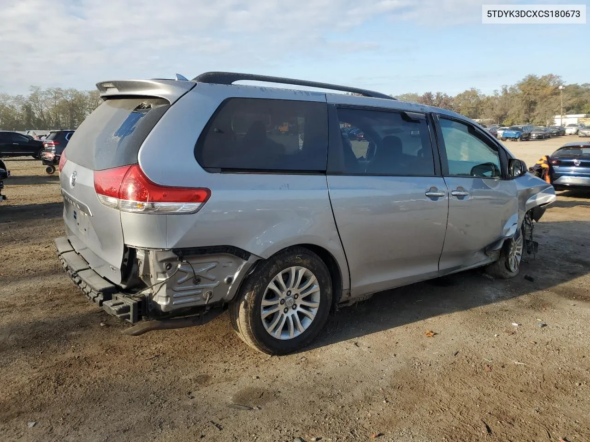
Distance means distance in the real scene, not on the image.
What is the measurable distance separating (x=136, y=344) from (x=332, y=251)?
176cm

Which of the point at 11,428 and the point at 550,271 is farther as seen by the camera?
the point at 550,271

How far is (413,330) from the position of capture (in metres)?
4.01

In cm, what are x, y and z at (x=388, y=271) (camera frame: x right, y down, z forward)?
(83, 45, 398)

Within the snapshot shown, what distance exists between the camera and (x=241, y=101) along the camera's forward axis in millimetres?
3184

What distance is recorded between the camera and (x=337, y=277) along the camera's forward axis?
367 cm

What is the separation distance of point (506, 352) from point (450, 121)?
231 centimetres

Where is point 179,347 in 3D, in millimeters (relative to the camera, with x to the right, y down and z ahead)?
(-927, 1019, 3578)

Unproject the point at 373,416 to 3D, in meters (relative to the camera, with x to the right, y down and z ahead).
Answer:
(0.49, 1.22, 2.78)

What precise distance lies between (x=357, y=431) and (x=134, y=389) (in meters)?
1.49

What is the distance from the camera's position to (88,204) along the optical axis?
3.20m

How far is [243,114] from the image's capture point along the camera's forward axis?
125 inches

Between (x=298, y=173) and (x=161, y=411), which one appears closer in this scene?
(x=161, y=411)

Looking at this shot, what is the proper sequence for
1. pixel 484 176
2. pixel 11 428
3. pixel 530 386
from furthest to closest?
1. pixel 484 176
2. pixel 530 386
3. pixel 11 428

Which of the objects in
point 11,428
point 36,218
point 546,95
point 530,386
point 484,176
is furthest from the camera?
point 546,95

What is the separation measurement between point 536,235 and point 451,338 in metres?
4.57

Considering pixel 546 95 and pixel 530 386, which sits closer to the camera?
pixel 530 386

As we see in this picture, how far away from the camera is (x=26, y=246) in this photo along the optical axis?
20.7 feet

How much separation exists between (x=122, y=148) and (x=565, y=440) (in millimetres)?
3270

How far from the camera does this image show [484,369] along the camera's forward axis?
133 inches

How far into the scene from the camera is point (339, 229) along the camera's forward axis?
11.4ft

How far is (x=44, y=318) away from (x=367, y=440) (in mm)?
3014

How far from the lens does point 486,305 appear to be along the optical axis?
15.2ft
